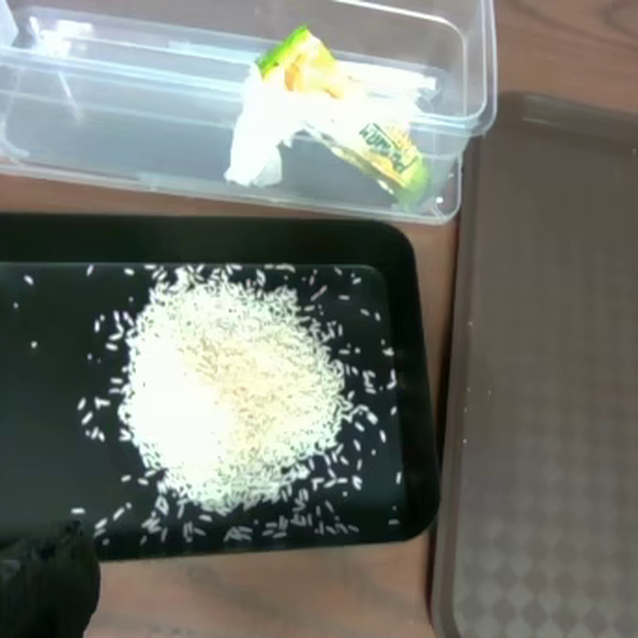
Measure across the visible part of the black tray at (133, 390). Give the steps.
Physical span ≈ 18.6 cm
Edges: (122, 219), (145, 555)
Span in the image = sqrt((145 - 122)^2 + (555 - 219)^2) = 337 px
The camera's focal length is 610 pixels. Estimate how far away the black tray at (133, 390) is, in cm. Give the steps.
Distance = focal length * physical span / span in the image = 610 * 18.6 / 337 = 33.7 cm
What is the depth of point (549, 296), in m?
0.408
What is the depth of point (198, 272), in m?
0.374
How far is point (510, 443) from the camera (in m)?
0.364
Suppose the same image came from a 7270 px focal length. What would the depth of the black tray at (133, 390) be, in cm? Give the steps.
Distance = focal length * physical span / span in the image = 7270 * 18.6 / 337 = 401.3 cm
